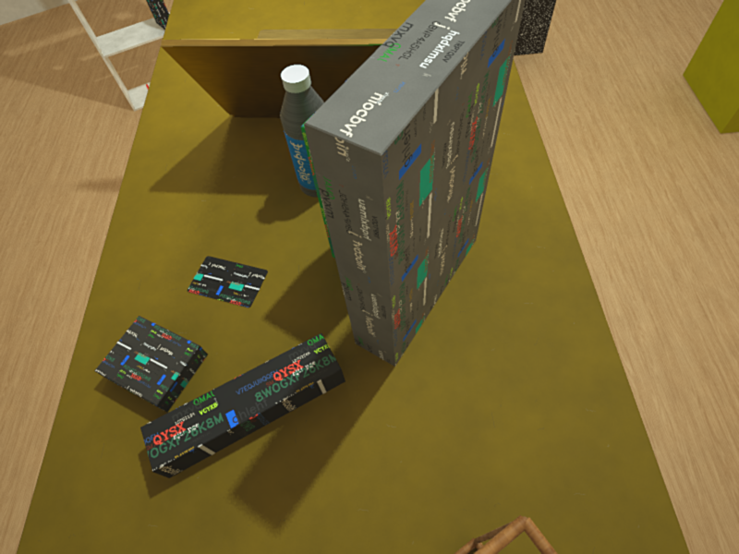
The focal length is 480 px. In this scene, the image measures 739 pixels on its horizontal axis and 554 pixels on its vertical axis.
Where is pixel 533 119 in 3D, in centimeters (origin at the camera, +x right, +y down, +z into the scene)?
(23.7, -22.8, 69.2)

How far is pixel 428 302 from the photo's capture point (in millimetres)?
510

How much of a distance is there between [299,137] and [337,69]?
0.10m

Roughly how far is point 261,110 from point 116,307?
34.6 centimetres

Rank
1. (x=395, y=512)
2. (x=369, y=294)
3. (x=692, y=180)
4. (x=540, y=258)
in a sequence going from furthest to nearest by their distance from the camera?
(x=692, y=180)
(x=540, y=258)
(x=395, y=512)
(x=369, y=294)

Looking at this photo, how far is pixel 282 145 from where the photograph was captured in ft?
2.30

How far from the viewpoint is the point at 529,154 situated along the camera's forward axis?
2.155 ft

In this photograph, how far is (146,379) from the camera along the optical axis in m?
0.49

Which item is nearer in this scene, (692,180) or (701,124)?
(692,180)

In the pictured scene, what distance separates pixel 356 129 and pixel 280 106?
1.565ft

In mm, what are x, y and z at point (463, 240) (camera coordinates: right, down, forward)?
(103, -40, 524)

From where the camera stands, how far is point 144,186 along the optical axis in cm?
67.7

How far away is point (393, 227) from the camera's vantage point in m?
0.32

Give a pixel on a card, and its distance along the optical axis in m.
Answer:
(227, 281), 0.582 m

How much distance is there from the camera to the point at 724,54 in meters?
1.76

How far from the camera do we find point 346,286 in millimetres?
415

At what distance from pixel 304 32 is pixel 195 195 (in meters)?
0.37

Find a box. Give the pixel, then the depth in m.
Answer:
(152, 363), 0.504 m

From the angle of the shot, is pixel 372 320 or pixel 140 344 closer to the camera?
pixel 372 320
